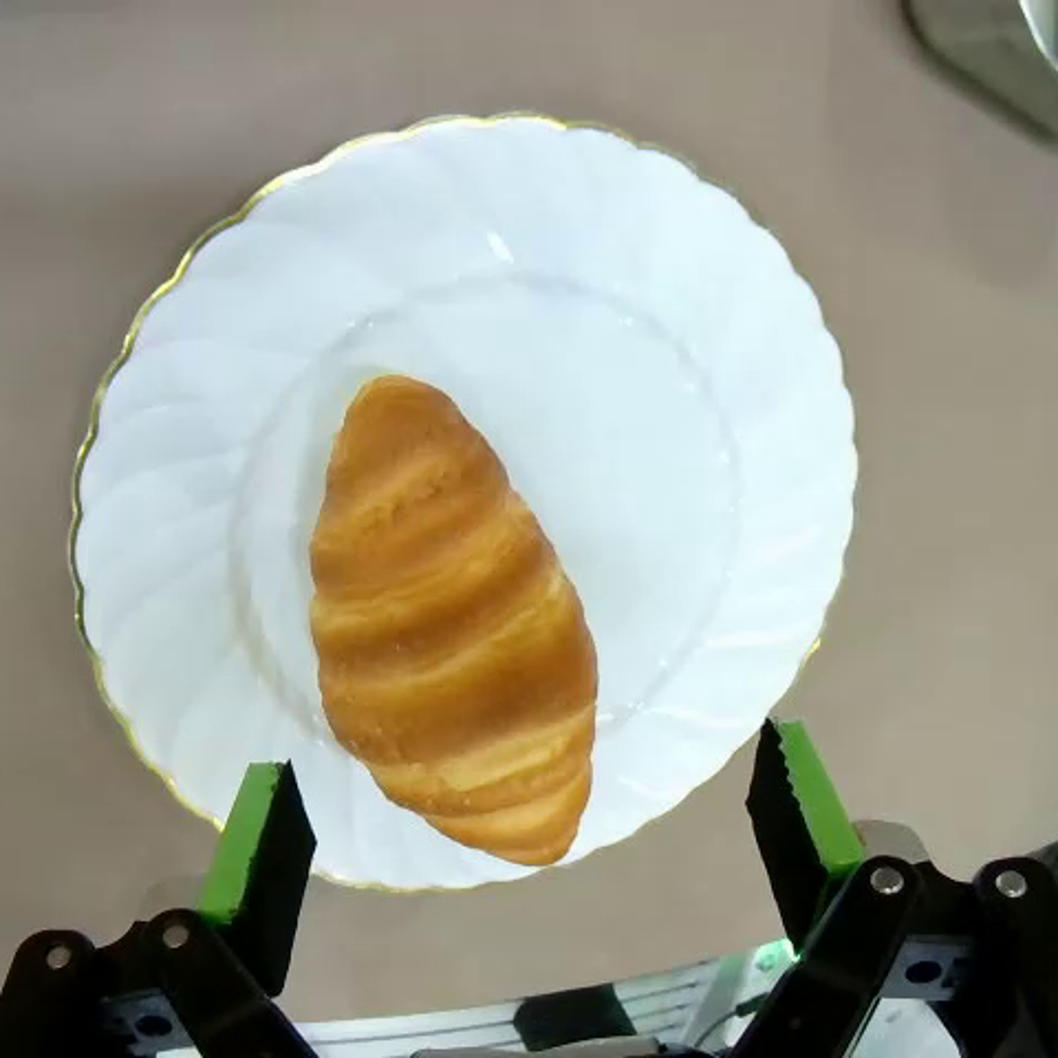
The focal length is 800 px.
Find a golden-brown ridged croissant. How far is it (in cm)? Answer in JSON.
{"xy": [450, 620], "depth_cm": 17.8}
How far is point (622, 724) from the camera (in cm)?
24.7
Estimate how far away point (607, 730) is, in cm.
24.7
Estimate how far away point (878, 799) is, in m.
0.33
